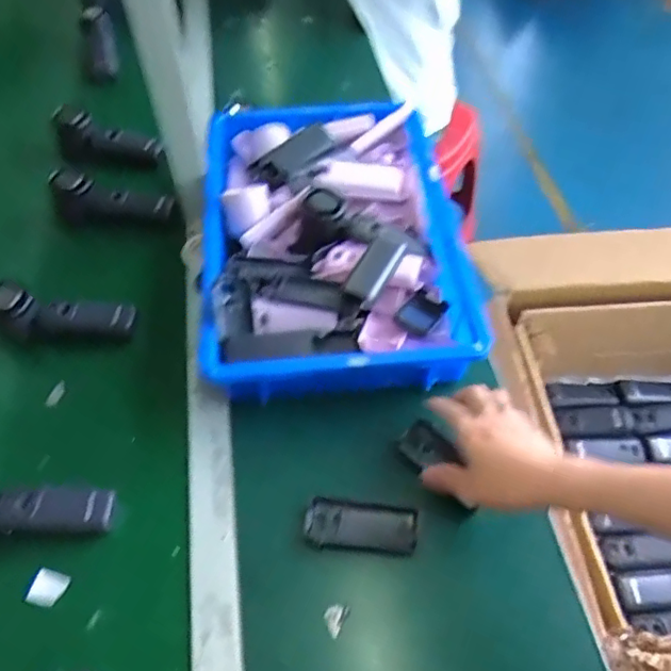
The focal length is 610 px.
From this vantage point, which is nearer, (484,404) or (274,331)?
(484,404)

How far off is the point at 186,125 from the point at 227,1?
0.771 meters

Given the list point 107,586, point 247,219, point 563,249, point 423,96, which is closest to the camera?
point 107,586

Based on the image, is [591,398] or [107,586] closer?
[107,586]

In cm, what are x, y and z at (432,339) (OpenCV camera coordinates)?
(10.6, 0.4, 66.8)

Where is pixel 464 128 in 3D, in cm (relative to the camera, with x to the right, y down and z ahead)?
(30.6, -48.9, 144.7)

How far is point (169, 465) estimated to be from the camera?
0.683 meters

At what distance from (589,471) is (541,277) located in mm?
590

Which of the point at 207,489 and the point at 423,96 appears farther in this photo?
the point at 423,96

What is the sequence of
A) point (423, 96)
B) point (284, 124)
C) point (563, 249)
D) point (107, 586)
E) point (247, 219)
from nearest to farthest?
point (107, 586) → point (247, 219) → point (284, 124) → point (563, 249) → point (423, 96)

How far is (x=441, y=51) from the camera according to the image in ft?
4.089

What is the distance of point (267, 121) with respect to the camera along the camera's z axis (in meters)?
0.824

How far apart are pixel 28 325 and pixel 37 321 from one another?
11 millimetres

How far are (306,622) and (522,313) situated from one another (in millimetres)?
535

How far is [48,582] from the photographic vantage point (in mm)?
550

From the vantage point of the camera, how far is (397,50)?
116.8 cm

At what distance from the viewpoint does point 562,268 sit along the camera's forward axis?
969 mm

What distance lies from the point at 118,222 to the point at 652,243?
2.563ft

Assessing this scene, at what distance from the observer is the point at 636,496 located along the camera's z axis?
421 millimetres

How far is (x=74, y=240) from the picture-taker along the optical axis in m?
0.903

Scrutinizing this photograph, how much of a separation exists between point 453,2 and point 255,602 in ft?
3.745

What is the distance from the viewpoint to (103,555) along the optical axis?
620 mm

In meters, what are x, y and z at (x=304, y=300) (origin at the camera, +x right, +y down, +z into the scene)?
(-0.033, -0.037, 0.651)
